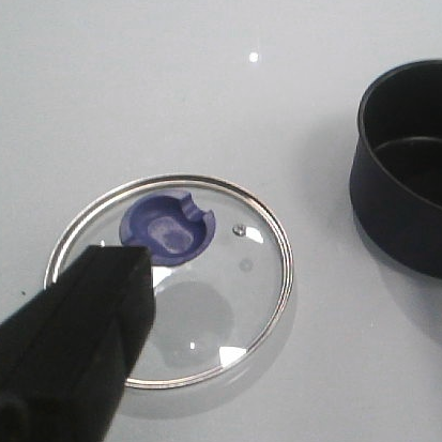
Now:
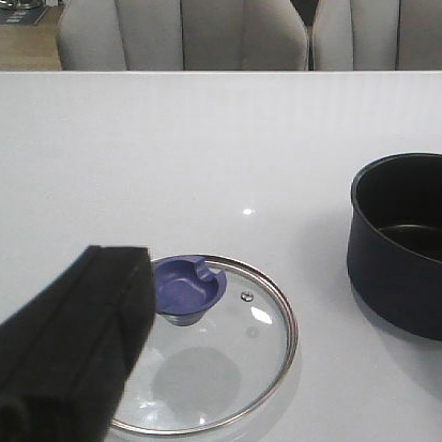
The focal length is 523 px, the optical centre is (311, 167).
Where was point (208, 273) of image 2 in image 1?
[196, 211]
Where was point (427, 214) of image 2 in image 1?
[441, 125]
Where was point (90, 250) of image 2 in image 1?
on the gripper
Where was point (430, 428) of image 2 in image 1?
[427, 374]
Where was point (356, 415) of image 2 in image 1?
[352, 359]
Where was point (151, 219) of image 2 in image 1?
[134, 126]
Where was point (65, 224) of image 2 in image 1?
[38, 131]
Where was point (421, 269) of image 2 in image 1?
[431, 217]
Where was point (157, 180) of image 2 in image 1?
[139, 74]
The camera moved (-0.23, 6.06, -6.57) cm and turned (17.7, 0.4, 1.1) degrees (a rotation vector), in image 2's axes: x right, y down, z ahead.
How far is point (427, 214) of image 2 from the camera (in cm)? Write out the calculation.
Same point in image 1: (441, 125)
Lens distortion: small
Corrected for the turn = (441, 125) rotated by (-17.7, -0.4, -1.1) degrees = (441, 286)
Disparity in y = 286 − 214 = 72 px
Pixels from centre = 286 − 167 = 119 px
Depth = (focal length × move down − pixels from centre × move ahead) / disparity = (523 × 6.06 − 119 × (-6.57)) / 72 = (3169.38 − (-781.83)) / 72 = 3951.21 / 72 = 54.9 cm
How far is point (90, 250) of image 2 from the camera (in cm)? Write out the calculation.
Same point in image 1: it moves with the camera, so can't triangulate
Depth by eye ≈ 9.9 cm
